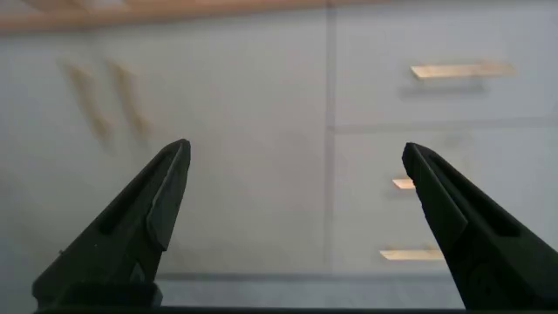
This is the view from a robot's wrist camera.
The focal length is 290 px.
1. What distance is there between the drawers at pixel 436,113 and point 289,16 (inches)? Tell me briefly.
That's roughly 13in.
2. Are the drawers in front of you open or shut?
Shut.
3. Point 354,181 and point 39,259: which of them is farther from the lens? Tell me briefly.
Looks like point 39,259.
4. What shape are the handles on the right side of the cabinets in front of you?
They are straight, slim horizontal bars.
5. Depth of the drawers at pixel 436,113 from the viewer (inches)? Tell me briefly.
Depth: 21in.
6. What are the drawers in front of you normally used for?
They are normally used for storing things.
